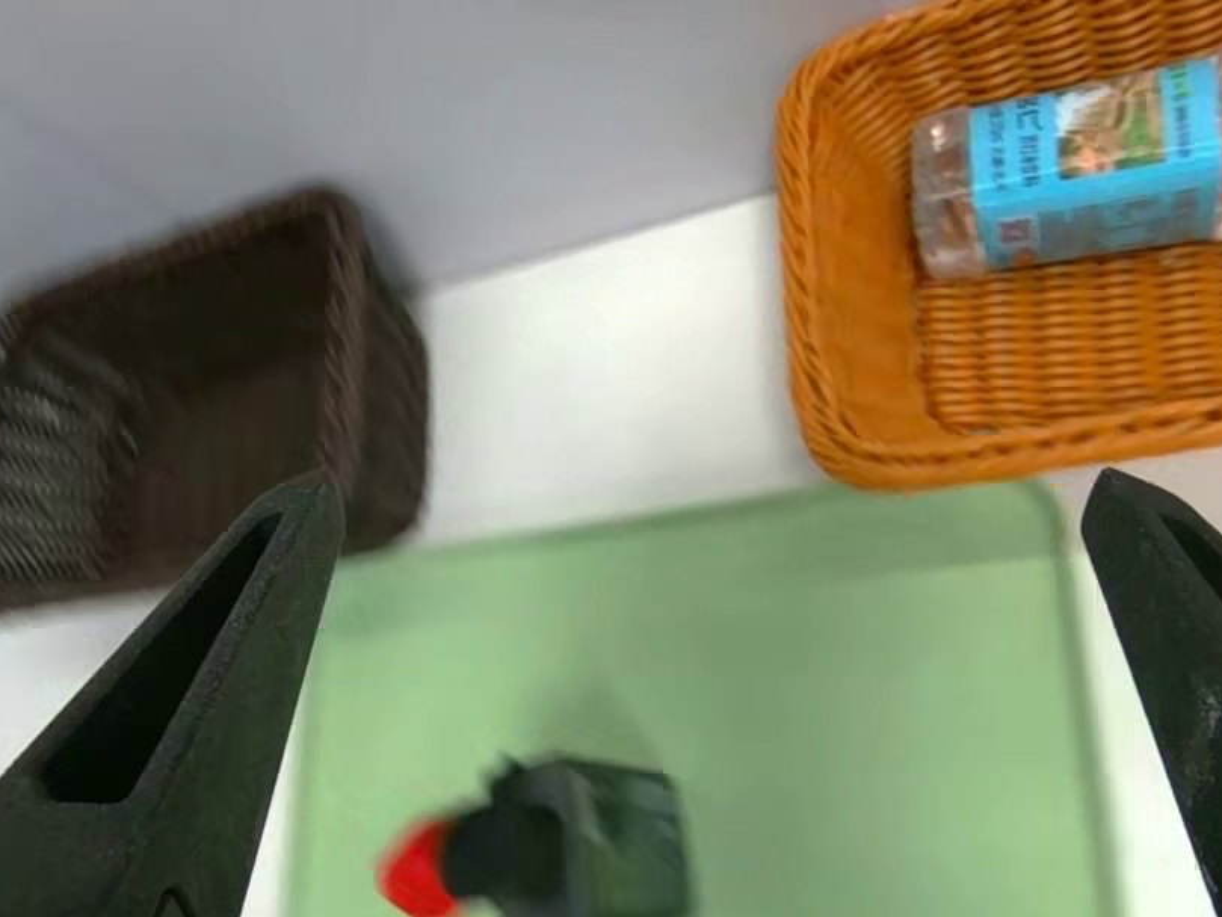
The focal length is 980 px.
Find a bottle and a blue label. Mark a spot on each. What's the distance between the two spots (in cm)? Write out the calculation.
Bottle: pixel (1181, 153), depth ≈ 34.3 cm
Blue label: pixel (1101, 153), depth ≈ 35.4 cm
Difference in the image plane ≈ 2.4 cm
Depth difference = 35.4 − 34.3 = 1.1 cm
Total distance = √(difference in the image plane² + depth difference²) = √(2.4² + 1.1²) = 2.6 cm
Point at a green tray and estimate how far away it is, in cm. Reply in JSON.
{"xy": [799, 647], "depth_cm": 42.3}
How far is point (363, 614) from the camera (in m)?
0.53
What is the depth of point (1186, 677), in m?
0.09
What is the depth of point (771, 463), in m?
0.46
